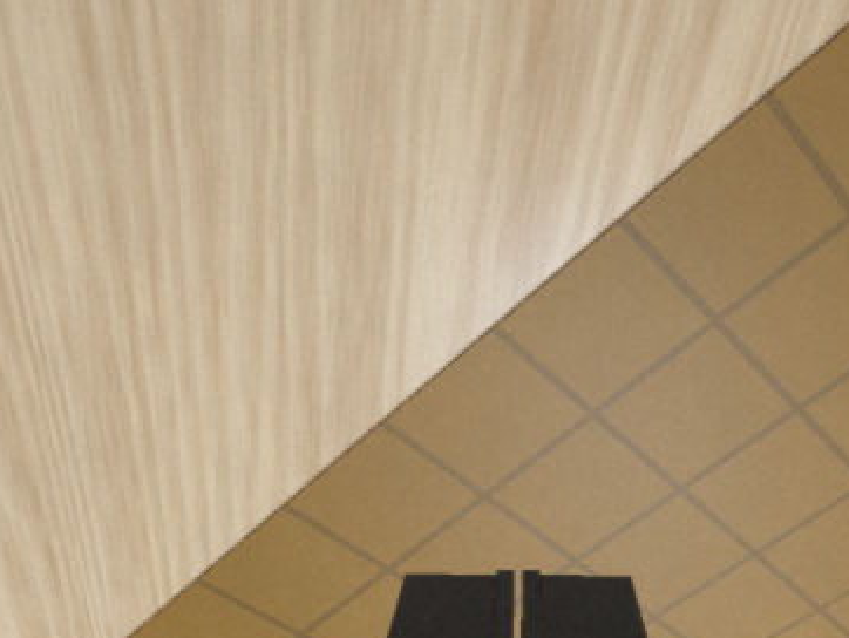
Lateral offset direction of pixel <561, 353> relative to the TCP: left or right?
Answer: Right.
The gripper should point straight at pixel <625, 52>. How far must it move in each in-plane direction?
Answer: 2.1 cm to the right, 8.3 cm up.
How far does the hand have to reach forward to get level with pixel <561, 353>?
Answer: Around 9.8 cm.
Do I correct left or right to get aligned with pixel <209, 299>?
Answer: Left.
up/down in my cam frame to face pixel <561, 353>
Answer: Up.
